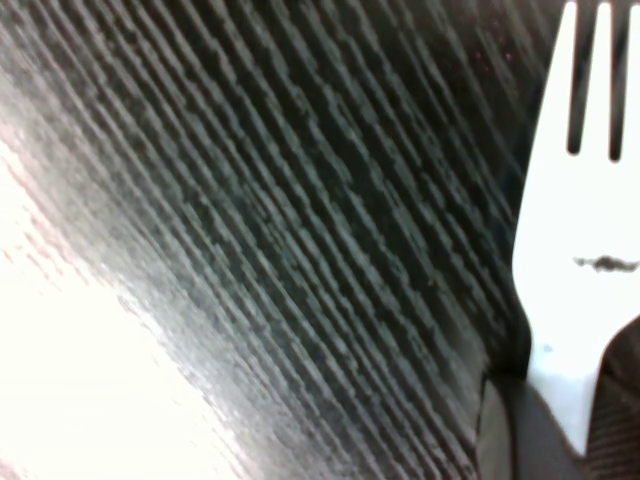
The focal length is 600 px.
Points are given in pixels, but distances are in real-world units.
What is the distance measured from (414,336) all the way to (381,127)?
3.4 centimetres

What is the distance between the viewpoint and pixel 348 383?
10.2 centimetres

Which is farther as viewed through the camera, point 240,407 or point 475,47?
point 240,407

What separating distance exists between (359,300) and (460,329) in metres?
0.017

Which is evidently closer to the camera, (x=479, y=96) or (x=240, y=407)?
(x=479, y=96)

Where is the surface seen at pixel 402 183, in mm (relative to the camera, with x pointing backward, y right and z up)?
(-88, 12, 10)

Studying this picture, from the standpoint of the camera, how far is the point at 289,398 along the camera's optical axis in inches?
4.07

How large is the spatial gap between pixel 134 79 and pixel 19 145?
20 millimetres

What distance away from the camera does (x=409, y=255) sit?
0.092 m

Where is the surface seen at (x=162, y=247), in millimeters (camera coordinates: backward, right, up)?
(-95, -24, 1)

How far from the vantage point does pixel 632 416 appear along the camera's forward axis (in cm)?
9.8

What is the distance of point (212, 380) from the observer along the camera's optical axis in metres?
0.103

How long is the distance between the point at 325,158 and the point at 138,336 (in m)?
0.043

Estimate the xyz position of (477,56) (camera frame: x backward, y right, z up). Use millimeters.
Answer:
(-81, 21, 26)

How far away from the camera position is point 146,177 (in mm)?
91

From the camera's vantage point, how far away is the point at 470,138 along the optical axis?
8.4 cm

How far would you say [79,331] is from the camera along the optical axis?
0.329 ft

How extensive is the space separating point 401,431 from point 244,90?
0.055 m

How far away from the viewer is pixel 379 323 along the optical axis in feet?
0.319
